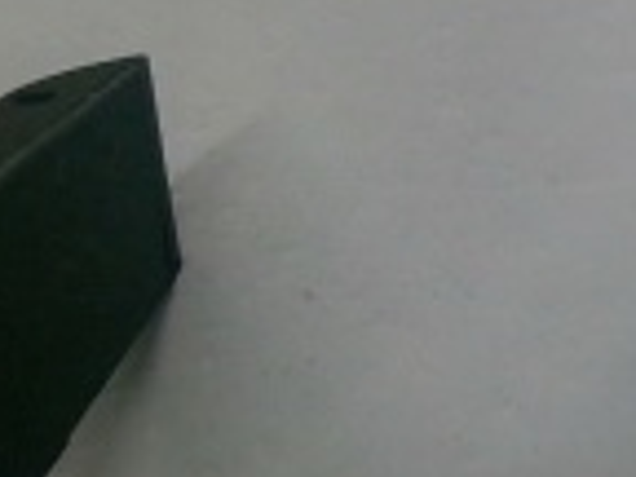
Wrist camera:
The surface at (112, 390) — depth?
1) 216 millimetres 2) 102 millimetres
2
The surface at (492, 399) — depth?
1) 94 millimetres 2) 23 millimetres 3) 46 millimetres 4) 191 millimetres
1
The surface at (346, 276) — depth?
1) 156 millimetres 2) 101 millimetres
2
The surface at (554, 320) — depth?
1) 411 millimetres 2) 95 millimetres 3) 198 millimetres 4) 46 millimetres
2
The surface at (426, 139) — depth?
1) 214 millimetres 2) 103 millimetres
2
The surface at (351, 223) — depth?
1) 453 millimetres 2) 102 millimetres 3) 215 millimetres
2
